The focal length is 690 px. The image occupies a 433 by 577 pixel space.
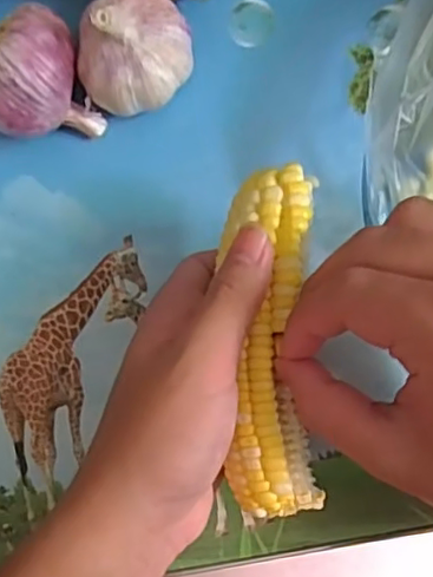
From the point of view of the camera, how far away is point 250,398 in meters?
0.262

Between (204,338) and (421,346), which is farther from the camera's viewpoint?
(204,338)

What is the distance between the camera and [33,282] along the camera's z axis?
1.145 ft

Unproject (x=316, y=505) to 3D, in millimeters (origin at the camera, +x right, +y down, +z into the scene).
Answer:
(41, 88, 269)

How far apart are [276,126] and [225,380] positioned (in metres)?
0.146

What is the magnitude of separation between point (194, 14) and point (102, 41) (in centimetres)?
5.4

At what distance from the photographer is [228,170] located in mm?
341

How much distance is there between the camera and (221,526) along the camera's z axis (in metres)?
0.309

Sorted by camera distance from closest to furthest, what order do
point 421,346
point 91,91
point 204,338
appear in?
point 421,346 < point 204,338 < point 91,91

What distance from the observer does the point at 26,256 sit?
352 millimetres

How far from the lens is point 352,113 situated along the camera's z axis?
0.335 metres

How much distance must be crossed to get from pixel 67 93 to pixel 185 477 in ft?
0.608

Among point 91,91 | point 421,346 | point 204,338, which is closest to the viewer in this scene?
point 421,346

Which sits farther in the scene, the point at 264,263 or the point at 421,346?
the point at 264,263

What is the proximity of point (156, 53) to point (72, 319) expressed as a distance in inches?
4.85

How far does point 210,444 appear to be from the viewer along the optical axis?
240 mm

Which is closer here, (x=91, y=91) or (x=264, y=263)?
(x=264, y=263)

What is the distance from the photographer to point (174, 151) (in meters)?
0.347

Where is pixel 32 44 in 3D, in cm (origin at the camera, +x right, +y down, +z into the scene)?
(-7.7, -9.8, 31.6)

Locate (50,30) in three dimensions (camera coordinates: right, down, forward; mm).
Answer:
(-71, -106, 322)

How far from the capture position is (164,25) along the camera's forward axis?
32.6 centimetres

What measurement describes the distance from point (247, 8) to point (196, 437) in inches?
8.43

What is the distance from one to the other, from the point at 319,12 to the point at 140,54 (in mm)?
88
